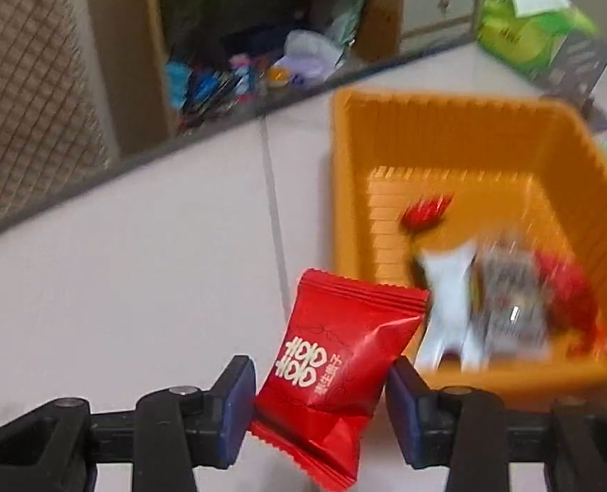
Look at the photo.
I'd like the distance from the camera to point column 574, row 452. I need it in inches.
2.8
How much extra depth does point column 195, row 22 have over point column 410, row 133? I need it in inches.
30.4
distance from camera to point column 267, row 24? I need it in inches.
47.3
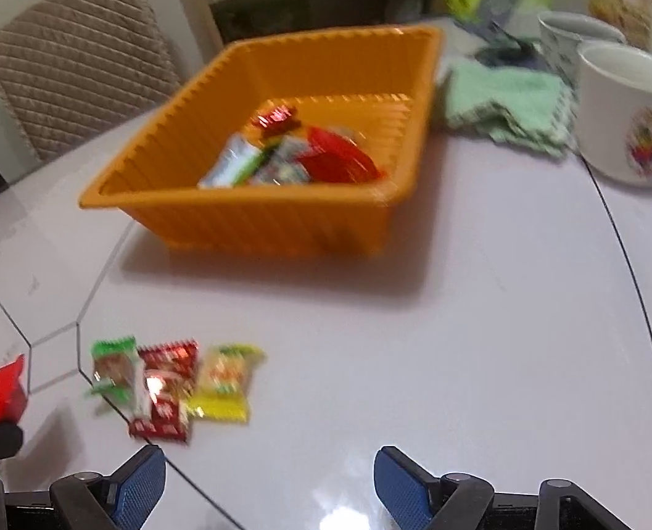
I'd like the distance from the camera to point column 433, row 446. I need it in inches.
7.5
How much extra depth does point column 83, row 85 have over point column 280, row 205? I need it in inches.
28.2
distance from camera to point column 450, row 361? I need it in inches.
8.7
